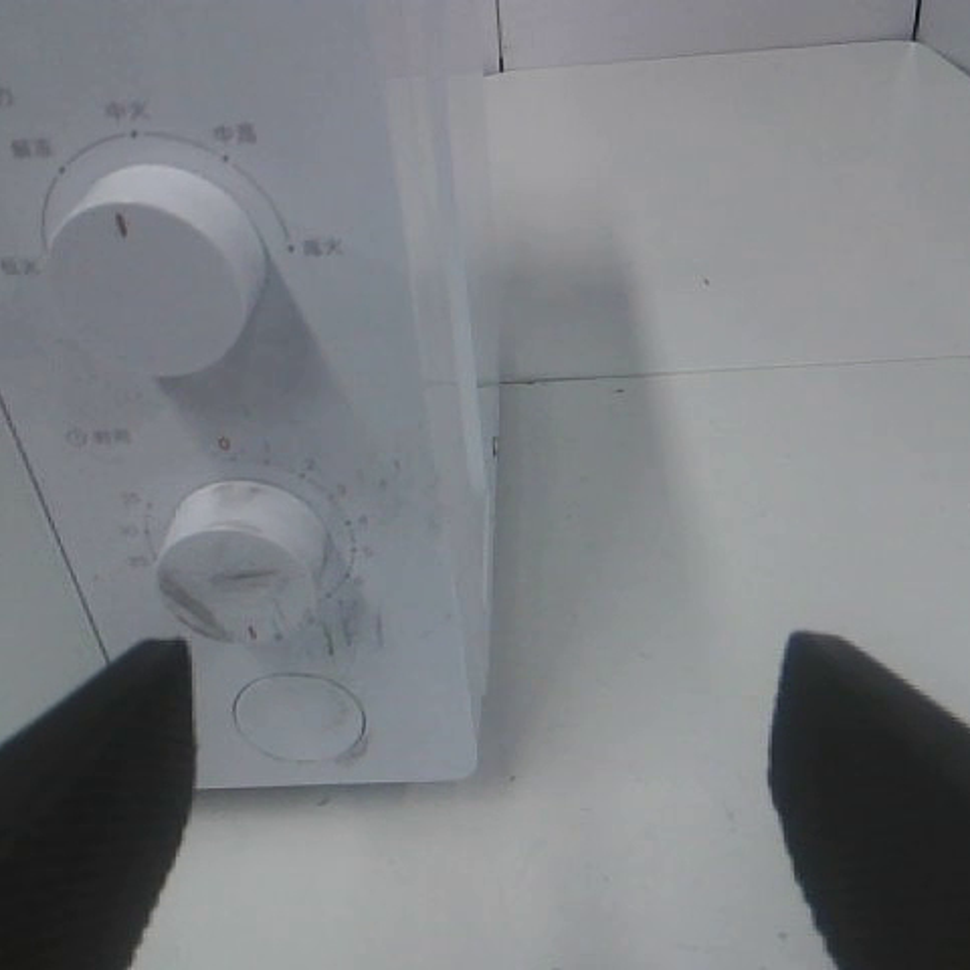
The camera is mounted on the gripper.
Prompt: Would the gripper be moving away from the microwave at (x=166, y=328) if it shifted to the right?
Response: Yes

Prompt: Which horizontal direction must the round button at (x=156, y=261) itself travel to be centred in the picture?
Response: Right

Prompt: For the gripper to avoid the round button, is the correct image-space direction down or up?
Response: Down

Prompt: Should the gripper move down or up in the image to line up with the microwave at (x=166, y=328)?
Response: Up

